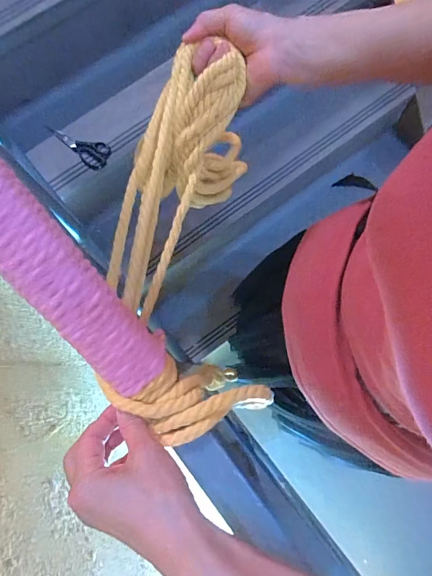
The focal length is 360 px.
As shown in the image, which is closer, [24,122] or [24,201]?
[24,201]

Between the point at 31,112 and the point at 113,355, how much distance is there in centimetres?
82.3

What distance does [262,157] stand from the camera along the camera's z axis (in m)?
1.089

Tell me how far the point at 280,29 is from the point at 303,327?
32.2 cm

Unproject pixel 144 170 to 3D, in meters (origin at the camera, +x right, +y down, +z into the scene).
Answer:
(-0.080, -0.132, 0.410)

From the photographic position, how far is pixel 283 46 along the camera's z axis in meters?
0.366

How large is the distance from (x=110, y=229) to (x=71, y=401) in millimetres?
498

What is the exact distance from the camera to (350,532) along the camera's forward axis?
1161mm

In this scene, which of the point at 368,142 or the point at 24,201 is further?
the point at 368,142

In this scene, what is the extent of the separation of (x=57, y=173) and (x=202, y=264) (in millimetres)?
500

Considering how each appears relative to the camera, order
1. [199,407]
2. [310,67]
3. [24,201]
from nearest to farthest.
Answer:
[24,201] → [199,407] → [310,67]

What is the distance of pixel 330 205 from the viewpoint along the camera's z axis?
4.234 ft

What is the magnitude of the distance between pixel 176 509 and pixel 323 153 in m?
1.093

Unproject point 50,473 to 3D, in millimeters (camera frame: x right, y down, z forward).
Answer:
(-246, 275, 540)

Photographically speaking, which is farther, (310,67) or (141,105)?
(141,105)

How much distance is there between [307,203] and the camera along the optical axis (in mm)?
1258

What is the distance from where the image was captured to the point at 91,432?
30.0cm

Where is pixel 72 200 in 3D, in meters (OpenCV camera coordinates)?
(-0.355, -0.217, 0.899)

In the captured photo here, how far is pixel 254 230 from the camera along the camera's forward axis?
4.014ft

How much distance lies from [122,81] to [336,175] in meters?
0.739

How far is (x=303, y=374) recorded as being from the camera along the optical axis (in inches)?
17.02

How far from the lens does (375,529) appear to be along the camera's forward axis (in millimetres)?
1163

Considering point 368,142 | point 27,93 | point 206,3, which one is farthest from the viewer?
point 368,142
